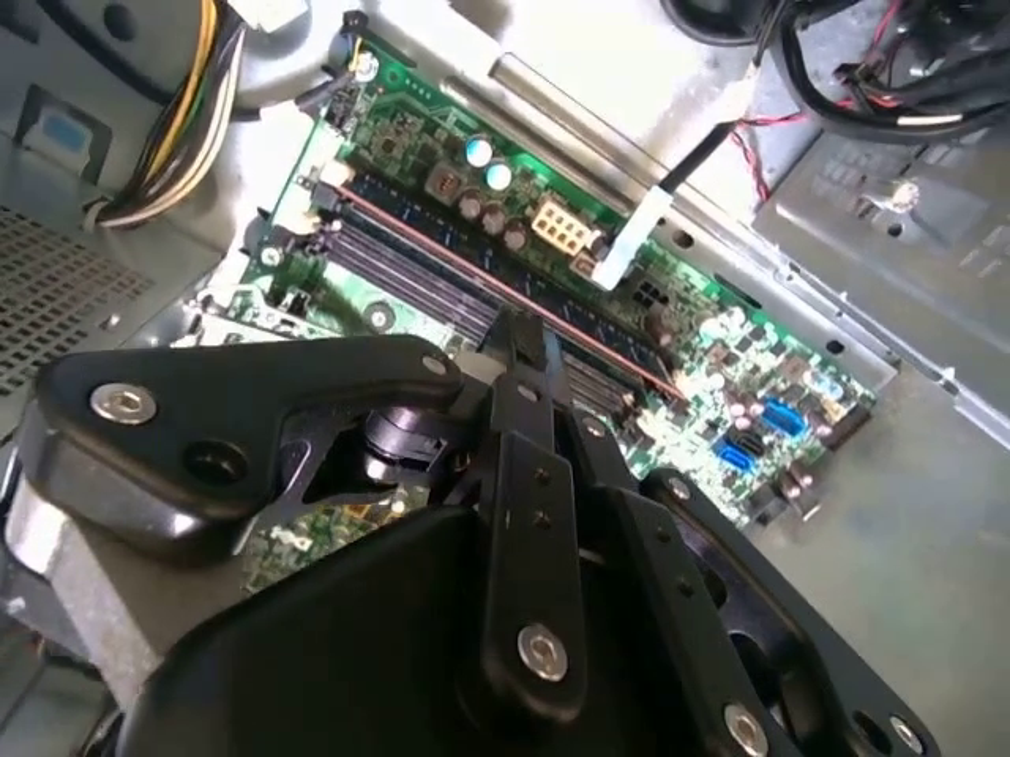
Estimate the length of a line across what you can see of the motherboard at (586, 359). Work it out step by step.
True span ≈ 24.8 cm
Edges: (284, 189), (815, 488)
Span in the image = √((815 − 284)² + (488 − 189)²) = 609 px
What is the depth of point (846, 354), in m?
0.260
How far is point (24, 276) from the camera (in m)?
0.167
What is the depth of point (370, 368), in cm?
10.1
